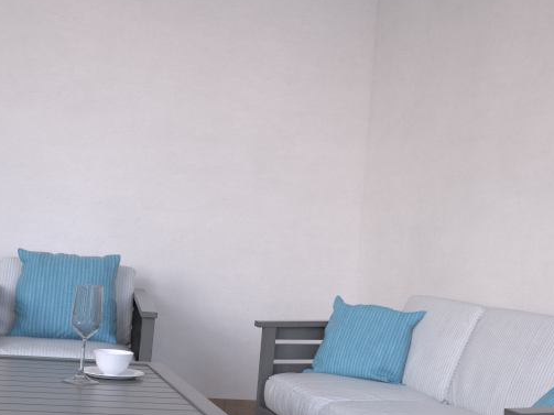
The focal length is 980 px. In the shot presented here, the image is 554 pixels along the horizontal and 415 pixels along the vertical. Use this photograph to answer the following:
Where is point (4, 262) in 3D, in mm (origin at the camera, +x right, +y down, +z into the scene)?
(-1312, 265, 4700)

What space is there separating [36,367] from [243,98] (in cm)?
247

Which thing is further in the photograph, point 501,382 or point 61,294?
point 61,294

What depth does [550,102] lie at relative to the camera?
371 cm

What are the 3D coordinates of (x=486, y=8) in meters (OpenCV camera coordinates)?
(0.92, -0.87, 4.26)

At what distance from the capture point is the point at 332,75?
5.41 metres

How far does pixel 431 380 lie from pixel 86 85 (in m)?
2.39

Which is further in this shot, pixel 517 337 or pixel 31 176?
pixel 31 176

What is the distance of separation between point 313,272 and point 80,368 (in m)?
2.58

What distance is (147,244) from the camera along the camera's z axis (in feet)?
16.7

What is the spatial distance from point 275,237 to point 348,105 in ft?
2.78

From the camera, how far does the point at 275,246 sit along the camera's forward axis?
5297 mm

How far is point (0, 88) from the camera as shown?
4.89 meters

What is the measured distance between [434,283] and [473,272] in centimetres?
36

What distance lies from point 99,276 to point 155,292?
1.89 feet

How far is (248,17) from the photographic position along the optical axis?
527 centimetres

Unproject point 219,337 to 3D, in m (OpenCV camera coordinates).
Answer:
(-0.30, 0.69, 5.20)

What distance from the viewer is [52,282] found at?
451 centimetres

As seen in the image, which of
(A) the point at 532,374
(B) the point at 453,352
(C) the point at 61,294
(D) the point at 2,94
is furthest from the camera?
(D) the point at 2,94

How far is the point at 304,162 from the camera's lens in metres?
5.35

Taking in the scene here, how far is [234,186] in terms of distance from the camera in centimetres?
524

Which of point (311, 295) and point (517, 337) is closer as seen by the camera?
point (517, 337)

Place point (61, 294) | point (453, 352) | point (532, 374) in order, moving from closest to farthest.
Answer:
point (532, 374), point (453, 352), point (61, 294)
